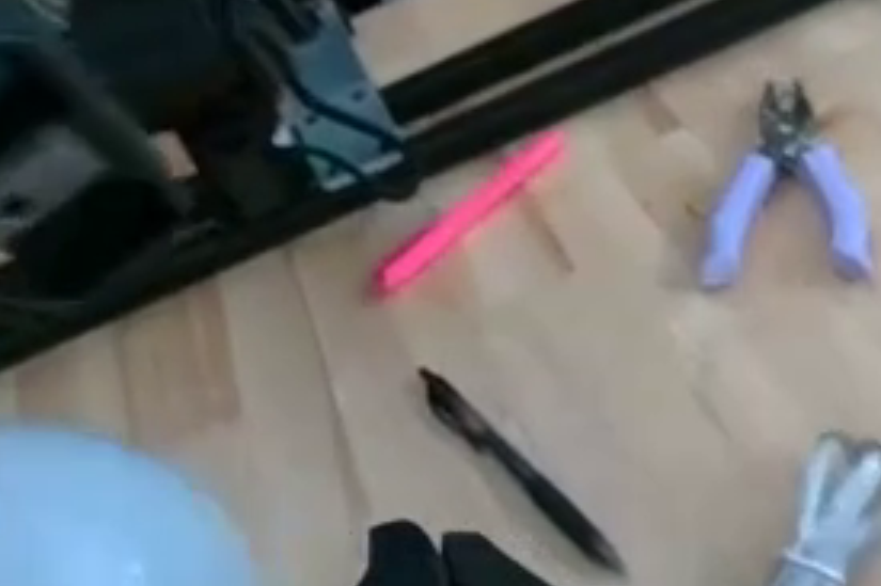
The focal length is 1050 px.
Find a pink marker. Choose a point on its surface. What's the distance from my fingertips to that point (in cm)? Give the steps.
Where the fingertips would meet: at (443, 575), depth ≈ 10.9 cm
Pink marker: at (472, 212), depth ≈ 49.0 cm
Forward = object depth - fingertip depth = 49.0 - 10.9 = 38.1 cm
Right of the fingertips ≈ 5.1 cm
Down from the fingertips ≈ -10.5 cm
Straight-line distance = sqrt(forward^2 + right^2 + down^2) = sqrt(38.1^2 + 5.1^2 + (-10.5)^2) = 39.8 cm
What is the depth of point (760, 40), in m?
0.498
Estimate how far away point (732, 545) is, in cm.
36.4
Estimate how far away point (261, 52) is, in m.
0.488
